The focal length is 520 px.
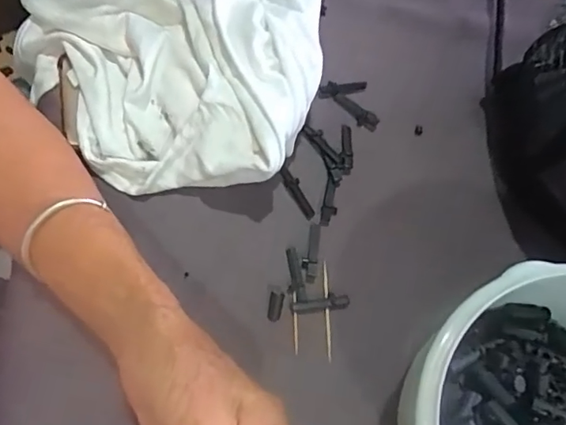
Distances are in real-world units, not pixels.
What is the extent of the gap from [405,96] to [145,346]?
0.253m

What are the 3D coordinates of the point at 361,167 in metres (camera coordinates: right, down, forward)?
(0.052, -0.030, 0.362)

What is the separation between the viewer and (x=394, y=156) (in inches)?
14.42

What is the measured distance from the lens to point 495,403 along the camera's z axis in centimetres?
25.7

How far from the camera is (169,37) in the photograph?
1.096 ft

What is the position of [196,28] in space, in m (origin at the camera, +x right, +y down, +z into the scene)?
(-0.056, -0.116, 0.329)

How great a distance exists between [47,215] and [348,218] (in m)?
0.200

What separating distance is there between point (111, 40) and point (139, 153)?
80 millimetres

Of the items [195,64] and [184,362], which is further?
[195,64]

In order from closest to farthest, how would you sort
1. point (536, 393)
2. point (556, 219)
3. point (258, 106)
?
point (536, 393)
point (258, 106)
point (556, 219)

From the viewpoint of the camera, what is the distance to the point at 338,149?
14.18 inches

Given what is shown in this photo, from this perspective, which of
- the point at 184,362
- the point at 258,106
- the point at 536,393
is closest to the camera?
the point at 184,362

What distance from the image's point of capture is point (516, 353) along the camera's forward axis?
30.1 cm

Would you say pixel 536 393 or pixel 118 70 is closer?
pixel 536 393

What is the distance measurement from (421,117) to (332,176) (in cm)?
7.9

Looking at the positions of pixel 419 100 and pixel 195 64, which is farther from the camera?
pixel 419 100

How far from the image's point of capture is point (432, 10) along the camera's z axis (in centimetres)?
41.2

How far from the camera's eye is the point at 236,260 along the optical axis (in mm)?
326

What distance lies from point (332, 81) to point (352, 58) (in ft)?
0.087

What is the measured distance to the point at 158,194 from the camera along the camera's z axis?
33.6 centimetres

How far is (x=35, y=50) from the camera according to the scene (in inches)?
14.32

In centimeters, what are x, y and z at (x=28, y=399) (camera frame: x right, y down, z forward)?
(-14.5, 10.6, 27.6)

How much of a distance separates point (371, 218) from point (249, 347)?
13.0 cm
